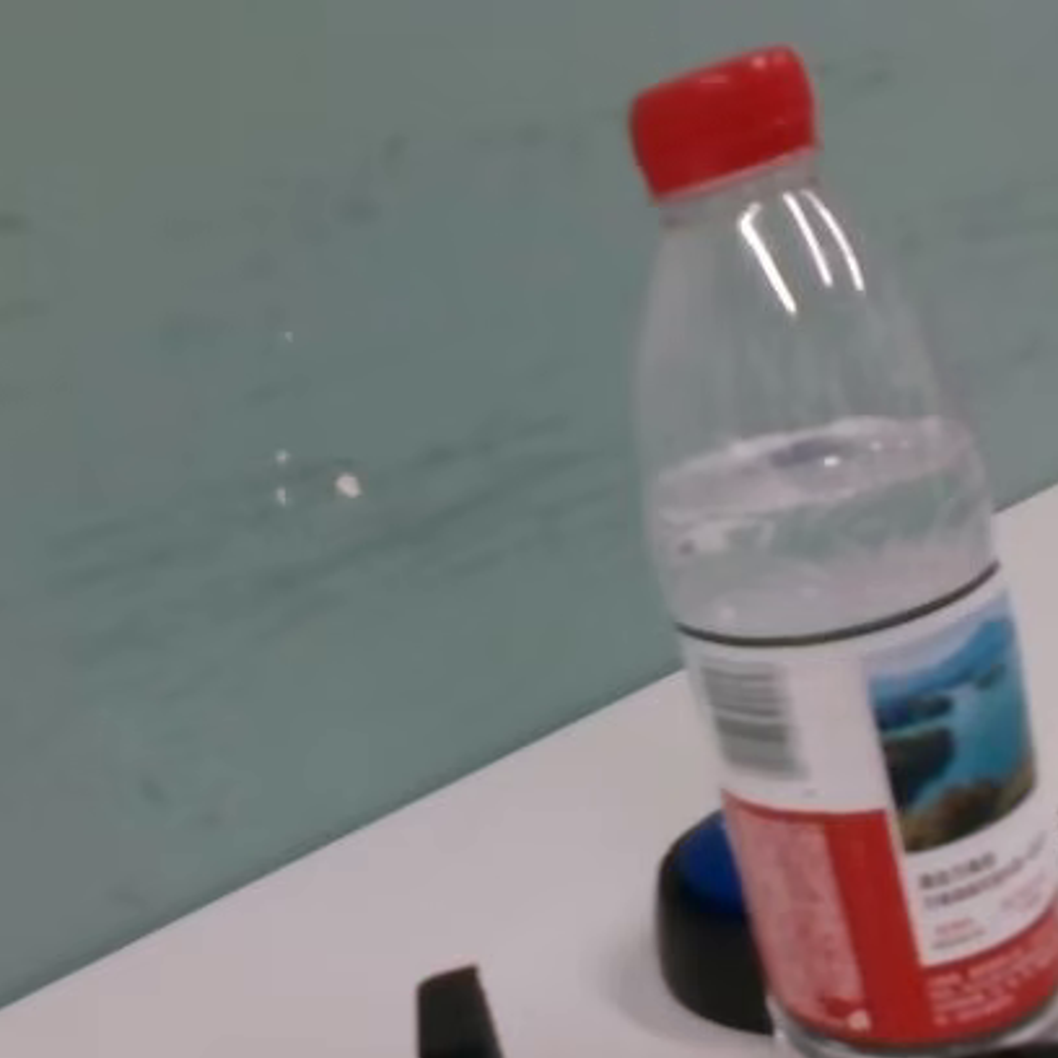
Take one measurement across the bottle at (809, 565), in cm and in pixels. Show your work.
True size ≈ 6.0 cm
Endpoints: (667, 601), (989, 520)
Apparent size = √((989 - 667)² + (601 - 520)²) = 332 px
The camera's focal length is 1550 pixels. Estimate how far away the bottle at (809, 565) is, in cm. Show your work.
Distance from the camera = focal length × true size / apparent size = 1550 × 6.0 / 332 = 28.0 cm
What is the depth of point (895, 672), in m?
0.284
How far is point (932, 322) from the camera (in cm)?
69.6
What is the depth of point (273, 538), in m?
0.554
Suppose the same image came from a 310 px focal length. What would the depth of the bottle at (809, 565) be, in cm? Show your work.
Distance from the camera = focal length × true size / apparent size = 310 × 6.0 / 332 = 5.6 cm
